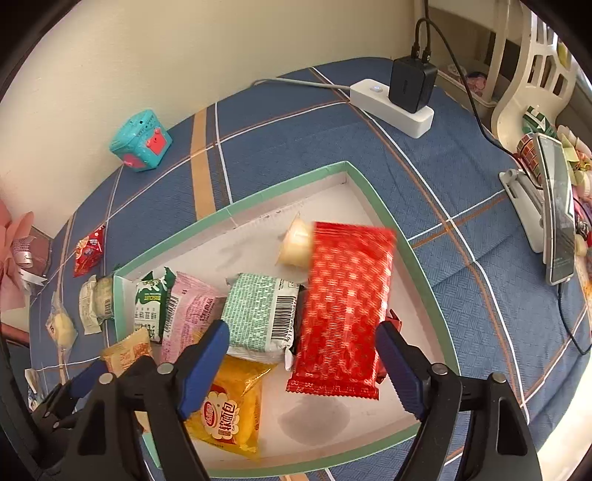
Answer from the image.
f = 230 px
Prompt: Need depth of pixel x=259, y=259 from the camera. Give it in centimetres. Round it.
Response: roughly 21 cm

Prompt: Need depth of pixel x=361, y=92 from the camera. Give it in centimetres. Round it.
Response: roughly 23 cm

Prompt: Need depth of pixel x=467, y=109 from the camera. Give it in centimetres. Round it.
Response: roughly 24 cm

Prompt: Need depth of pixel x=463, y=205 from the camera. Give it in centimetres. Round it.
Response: roughly 19 cm

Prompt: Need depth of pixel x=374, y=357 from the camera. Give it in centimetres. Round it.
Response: roughly 13 cm

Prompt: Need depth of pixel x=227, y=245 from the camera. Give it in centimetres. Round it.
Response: roughly 22 cm

